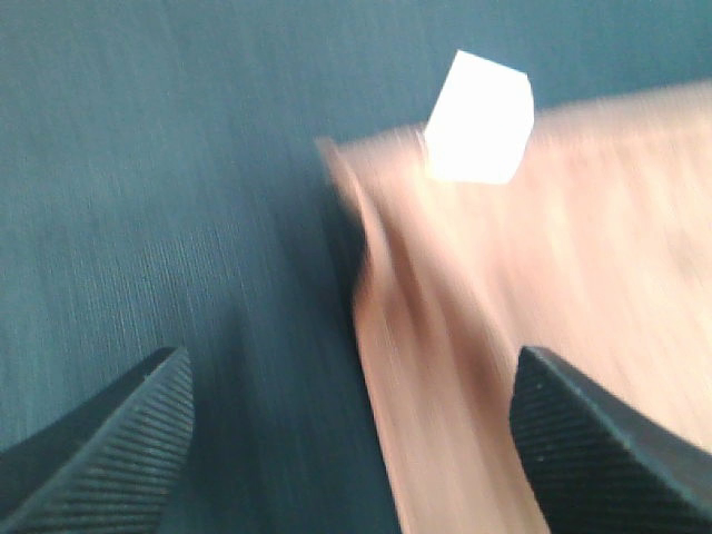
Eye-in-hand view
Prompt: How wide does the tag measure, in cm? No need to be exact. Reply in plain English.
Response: Somewhere near 4 centimeters.

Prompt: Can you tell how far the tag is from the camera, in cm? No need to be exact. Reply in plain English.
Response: The depth is 22 centimeters.

